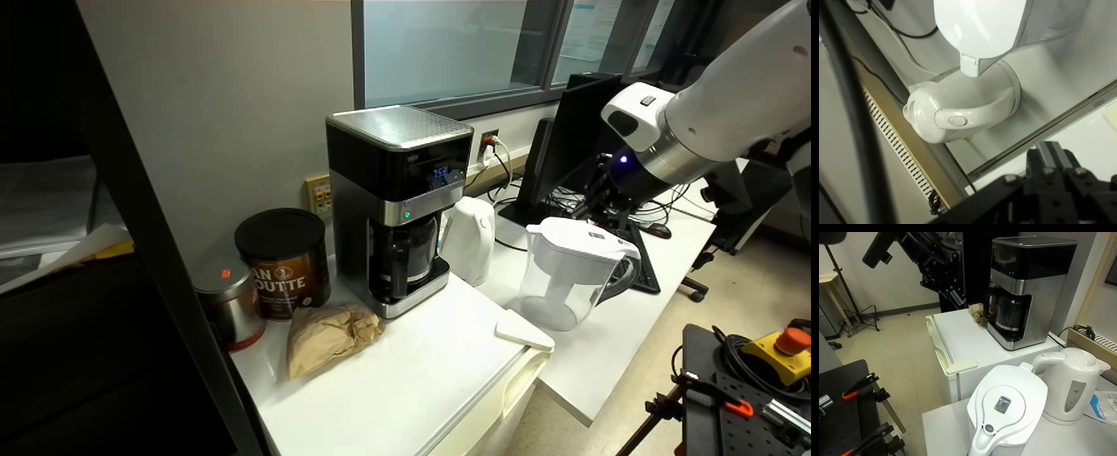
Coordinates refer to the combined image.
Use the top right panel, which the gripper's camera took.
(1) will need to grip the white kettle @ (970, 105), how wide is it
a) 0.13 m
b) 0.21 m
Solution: a) 0.13 m
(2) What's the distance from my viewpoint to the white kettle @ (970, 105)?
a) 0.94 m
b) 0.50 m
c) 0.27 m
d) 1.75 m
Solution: b) 0.50 m
